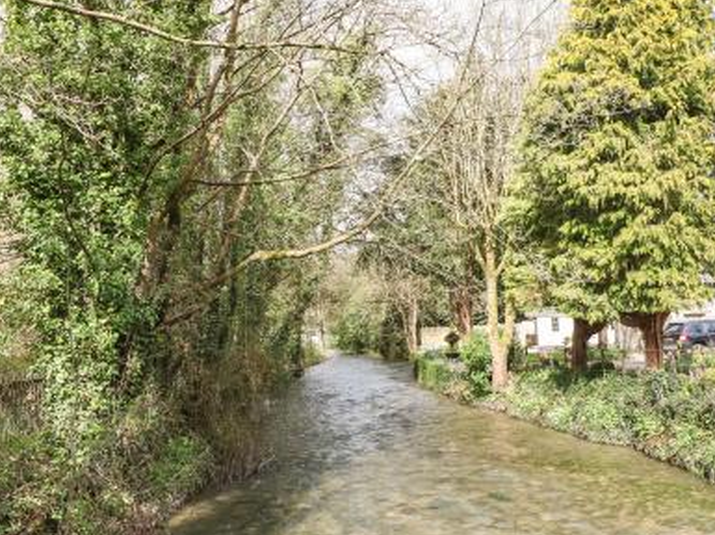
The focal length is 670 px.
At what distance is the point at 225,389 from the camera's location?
42.2 ft

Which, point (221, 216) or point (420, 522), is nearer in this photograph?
point (420, 522)

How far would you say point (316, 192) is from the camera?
1638cm

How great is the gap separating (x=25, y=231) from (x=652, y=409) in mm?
12952

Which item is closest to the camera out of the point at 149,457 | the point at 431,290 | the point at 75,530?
the point at 75,530

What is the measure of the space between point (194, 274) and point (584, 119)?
1019 cm

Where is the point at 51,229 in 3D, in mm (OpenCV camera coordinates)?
(-4232, -546, 9313)

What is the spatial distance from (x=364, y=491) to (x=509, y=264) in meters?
10.4

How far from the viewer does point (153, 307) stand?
10659 mm

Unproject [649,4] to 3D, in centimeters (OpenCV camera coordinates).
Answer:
(732, -661, 1621)

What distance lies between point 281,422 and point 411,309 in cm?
2030

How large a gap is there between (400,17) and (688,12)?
1061cm

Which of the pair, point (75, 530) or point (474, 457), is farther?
point (474, 457)

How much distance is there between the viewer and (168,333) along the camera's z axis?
11632 millimetres

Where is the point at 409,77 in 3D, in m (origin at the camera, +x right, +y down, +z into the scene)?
(0.65, -2.39, 8.21)

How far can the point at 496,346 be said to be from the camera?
22355mm

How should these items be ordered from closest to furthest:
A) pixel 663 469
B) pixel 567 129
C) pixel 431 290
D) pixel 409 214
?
pixel 663 469
pixel 567 129
pixel 409 214
pixel 431 290

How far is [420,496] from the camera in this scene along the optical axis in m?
11.9

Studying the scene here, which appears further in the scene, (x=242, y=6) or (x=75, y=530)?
(x=242, y=6)

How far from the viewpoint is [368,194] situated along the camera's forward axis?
1675cm

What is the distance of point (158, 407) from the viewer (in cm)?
1064

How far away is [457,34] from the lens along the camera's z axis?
9.99 meters

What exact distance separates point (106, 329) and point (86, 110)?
3081mm
